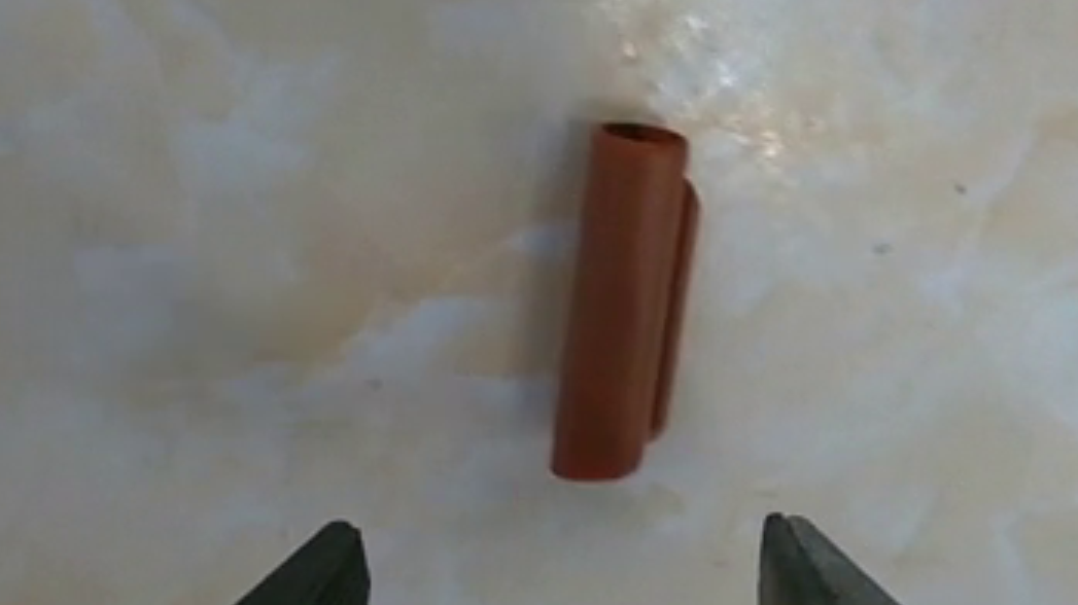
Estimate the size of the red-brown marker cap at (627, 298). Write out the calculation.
True size ≈ 4.3 cm
Edge pixels: (603, 481), (651, 129)
Size in the image = √((651 - 603)² + (481 - 129)²) = 355 px
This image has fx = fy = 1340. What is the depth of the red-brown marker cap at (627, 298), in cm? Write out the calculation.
Distance = focal length × true size / size in the image = 1340 × 4.3 / 355 = 16.2 cm
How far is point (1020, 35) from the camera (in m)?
0.157
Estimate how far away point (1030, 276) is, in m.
0.171
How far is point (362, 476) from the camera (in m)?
0.169
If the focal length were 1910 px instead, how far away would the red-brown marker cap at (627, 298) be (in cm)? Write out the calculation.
Distance = focal length × true size / size in the image = 1910 × 4.3 / 355 = 23.1 cm
